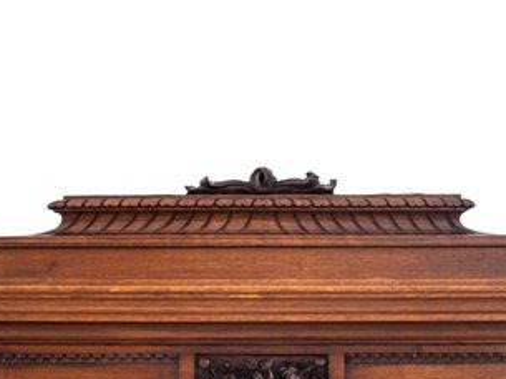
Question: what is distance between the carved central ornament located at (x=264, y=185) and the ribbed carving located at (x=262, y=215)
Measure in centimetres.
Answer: about 4.4 cm

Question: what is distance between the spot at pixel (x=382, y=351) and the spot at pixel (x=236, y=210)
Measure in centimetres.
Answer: about 27.7 cm

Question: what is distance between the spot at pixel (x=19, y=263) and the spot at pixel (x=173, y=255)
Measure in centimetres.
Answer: about 20.5 cm

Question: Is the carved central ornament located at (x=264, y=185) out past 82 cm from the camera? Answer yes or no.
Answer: yes

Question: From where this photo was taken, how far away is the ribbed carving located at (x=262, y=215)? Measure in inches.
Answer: about 76.6 in

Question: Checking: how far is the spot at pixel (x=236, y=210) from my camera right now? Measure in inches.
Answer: about 76.5 in

